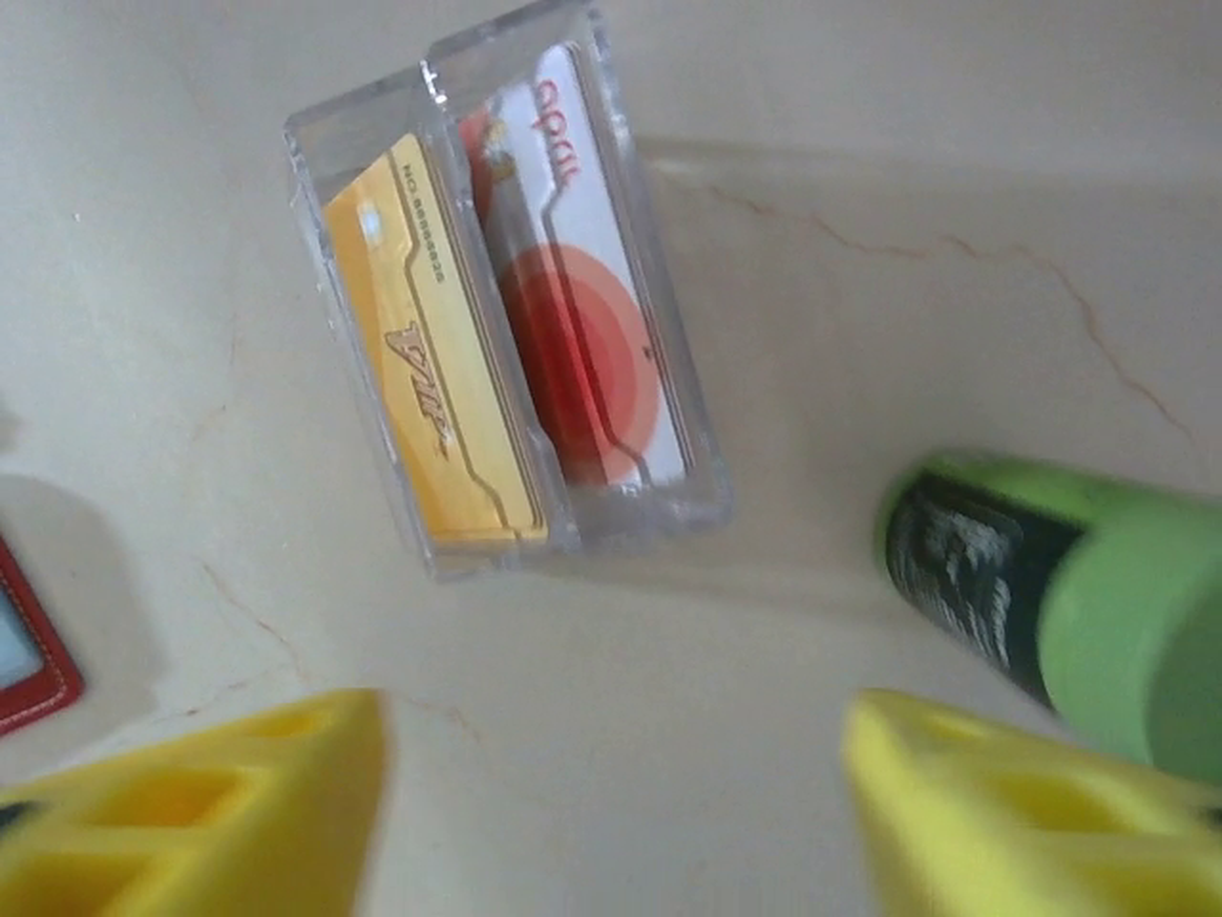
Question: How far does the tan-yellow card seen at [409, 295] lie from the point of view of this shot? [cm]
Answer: 16.4cm.

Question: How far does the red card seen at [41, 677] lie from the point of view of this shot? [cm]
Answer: 20.8cm.

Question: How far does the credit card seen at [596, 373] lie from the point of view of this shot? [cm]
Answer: 15.4cm.

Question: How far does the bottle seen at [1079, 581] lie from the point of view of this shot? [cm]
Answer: 12.8cm.

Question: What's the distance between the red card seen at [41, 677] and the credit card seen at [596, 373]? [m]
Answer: 0.183m.

